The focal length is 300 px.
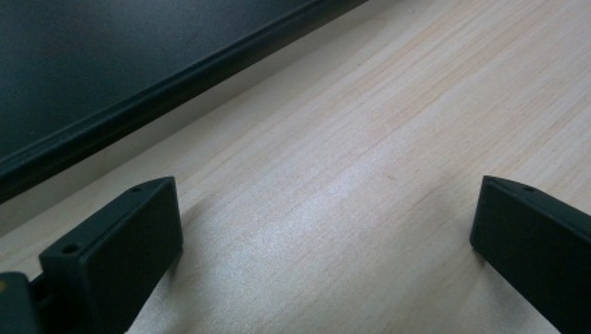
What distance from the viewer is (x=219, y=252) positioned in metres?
0.123

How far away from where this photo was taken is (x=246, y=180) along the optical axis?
13.7 cm

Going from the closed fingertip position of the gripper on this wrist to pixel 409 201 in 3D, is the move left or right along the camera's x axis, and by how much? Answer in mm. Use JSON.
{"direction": "right", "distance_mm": 40}

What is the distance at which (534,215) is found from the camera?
2.87 inches

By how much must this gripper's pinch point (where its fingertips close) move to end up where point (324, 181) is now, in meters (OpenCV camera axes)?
(0.003, 0.000, 0.024)

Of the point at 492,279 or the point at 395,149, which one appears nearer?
the point at 492,279

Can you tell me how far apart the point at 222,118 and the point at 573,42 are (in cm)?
20.5

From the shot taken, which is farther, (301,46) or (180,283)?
(301,46)

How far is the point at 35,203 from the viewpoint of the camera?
0.128 m

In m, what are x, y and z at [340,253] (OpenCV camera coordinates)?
(0.019, 0.036, 0.123)

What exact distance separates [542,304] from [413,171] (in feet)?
0.238

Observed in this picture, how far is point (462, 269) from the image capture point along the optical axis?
120 mm

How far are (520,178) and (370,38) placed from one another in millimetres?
108

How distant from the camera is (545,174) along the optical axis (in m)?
0.137

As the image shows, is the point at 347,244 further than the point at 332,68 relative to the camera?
No

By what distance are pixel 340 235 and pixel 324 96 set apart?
0.073 meters

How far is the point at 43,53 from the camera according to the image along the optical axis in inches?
6.31

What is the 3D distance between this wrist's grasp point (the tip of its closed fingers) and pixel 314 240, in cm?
2.7

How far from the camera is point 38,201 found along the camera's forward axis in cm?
12.8

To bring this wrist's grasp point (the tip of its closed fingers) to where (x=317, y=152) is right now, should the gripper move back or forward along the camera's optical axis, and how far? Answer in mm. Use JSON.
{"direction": "forward", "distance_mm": 31}

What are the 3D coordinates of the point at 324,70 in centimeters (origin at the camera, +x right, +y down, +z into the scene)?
(1.6, -5.3, 16.5)

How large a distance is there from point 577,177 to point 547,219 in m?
0.097

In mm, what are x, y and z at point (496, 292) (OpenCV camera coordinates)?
(71, 45, 105)

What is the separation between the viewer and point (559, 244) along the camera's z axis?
67 millimetres

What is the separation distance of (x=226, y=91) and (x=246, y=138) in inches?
1.25
